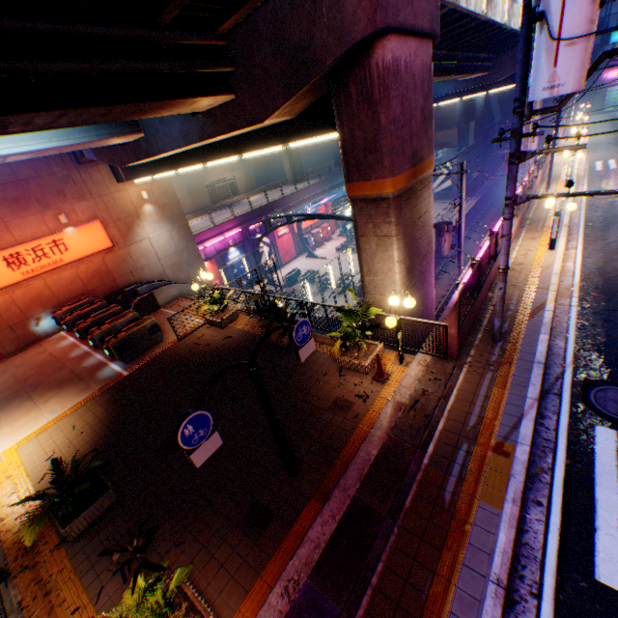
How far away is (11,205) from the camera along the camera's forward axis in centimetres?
1473

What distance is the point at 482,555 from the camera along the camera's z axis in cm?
506

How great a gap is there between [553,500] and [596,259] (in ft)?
36.6

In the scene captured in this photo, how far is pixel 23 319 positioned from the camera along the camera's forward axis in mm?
15680

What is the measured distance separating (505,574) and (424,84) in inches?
419

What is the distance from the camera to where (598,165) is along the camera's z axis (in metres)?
23.7

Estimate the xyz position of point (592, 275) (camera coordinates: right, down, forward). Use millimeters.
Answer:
(10533, -1238, 11484)

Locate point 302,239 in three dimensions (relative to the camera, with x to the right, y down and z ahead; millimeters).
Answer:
(-729, -8016, 35875)

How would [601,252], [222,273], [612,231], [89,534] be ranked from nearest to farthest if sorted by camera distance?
[89,534] < [601,252] < [612,231] < [222,273]

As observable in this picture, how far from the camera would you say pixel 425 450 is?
6.82 meters

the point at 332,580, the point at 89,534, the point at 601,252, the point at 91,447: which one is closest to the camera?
the point at 332,580

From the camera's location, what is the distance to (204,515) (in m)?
6.45

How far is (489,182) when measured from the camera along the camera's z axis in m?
49.6

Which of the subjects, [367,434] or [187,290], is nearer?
[367,434]

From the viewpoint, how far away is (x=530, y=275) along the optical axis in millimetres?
11992

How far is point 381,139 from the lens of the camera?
7.36m

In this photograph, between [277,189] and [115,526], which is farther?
[277,189]

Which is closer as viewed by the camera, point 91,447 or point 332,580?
point 332,580

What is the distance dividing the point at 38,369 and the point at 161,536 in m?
11.8

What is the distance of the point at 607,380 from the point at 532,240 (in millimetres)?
9134

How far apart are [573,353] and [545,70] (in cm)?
701

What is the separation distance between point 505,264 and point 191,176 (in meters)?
49.4

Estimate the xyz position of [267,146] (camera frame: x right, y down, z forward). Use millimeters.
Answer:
(-1392, -5521, 10484)
